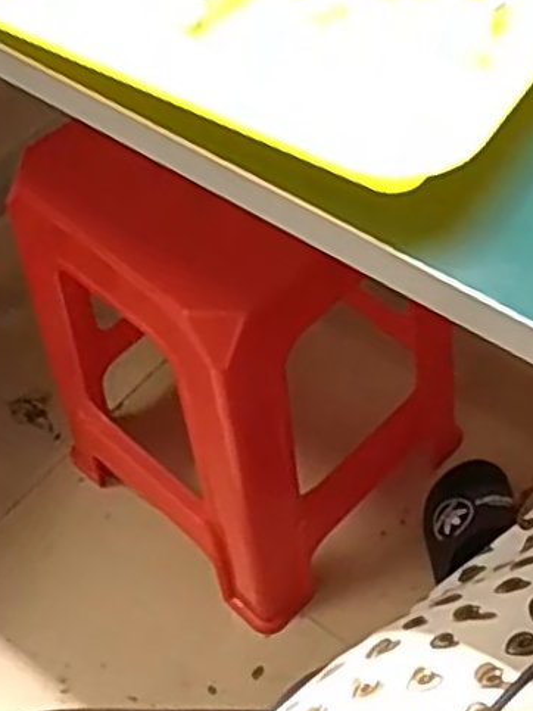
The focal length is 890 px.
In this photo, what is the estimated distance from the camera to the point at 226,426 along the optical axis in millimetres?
731

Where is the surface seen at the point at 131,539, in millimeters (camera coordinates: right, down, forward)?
(-159, 220, 1069)

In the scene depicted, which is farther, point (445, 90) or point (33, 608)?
point (33, 608)

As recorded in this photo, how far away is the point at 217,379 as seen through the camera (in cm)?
68.7

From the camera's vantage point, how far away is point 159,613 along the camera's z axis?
3.315ft

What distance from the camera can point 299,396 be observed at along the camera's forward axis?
3.692 feet

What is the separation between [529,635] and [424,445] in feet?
1.97

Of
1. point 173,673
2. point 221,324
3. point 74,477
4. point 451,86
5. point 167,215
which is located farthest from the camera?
point 74,477

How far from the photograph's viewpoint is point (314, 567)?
99.2cm

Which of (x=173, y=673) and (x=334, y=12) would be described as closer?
(x=334, y=12)

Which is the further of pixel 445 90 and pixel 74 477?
pixel 74 477

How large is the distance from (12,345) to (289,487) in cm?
55.3

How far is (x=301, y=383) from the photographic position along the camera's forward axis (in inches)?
44.14

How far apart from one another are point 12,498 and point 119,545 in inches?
6.29

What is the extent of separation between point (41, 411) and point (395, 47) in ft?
2.99

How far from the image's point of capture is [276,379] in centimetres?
73.9

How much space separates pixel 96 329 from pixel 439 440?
1.370 feet

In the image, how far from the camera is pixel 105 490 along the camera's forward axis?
111.0 cm

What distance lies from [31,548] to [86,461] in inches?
4.72

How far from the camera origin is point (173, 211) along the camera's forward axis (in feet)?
2.47

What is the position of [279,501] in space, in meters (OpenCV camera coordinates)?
(0.012, 0.140, 0.850)

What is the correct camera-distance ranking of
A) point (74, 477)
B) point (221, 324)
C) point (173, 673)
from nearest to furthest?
point (221, 324)
point (173, 673)
point (74, 477)

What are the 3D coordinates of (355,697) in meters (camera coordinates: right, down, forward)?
(0.044, 0.170, 0.429)
